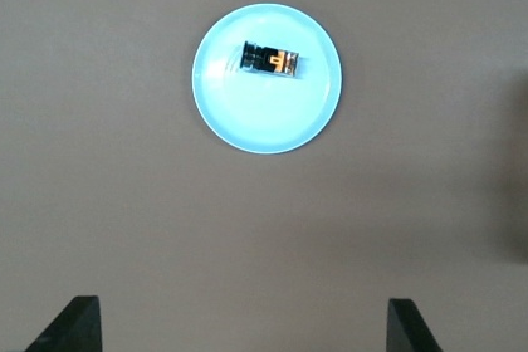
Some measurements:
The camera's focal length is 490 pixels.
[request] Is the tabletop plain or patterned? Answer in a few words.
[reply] Plain, with no bold pattern
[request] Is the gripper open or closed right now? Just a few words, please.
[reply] Open, fingers wide apart
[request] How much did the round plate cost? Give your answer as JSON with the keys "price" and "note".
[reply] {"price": null, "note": "The photo doesn't show what the plate cost."}
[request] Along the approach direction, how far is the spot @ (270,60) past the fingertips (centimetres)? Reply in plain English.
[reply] 43.2 centimetres.
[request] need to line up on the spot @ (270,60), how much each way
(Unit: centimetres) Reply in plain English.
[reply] Slide 0.6 centimetres right and 12.1 centimetres up.
